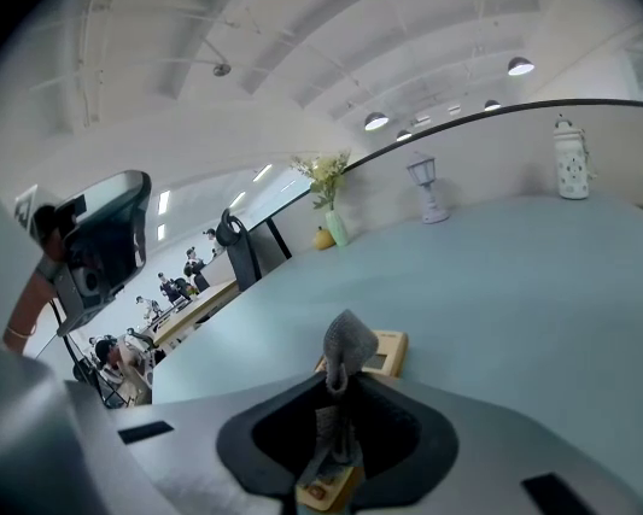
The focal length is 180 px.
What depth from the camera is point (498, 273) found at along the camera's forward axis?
163 millimetres

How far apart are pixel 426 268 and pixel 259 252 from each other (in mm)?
1060

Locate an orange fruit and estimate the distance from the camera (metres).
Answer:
[319,240], 0.730 metres

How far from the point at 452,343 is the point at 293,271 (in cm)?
54.1

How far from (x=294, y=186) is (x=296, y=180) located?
0.614 feet

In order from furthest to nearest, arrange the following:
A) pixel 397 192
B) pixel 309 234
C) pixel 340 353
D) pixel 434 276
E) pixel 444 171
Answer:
pixel 309 234
pixel 397 192
pixel 444 171
pixel 434 276
pixel 340 353

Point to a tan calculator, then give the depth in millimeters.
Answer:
(383,350), 136 millimeters

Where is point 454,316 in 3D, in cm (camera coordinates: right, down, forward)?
(13.5, 5.8, 14.9)

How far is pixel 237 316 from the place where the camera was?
0.477m

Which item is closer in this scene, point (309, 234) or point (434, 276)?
point (434, 276)

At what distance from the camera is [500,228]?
0.813ft

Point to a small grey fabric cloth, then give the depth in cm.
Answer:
[348, 338], 9.6 cm

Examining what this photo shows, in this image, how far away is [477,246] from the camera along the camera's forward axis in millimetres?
238

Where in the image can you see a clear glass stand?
[430, 188]

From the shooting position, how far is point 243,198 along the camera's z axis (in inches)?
222.47

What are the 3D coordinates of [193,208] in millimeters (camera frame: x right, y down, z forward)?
(-3406, -1362, 4415)

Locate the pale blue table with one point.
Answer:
[537,291]

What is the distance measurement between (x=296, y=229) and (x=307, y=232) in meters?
0.070

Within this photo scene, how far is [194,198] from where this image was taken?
13.600 feet

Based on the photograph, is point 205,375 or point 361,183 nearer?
point 205,375

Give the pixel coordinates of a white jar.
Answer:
[573, 161]

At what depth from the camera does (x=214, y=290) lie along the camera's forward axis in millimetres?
1512

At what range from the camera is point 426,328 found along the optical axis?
15.5cm
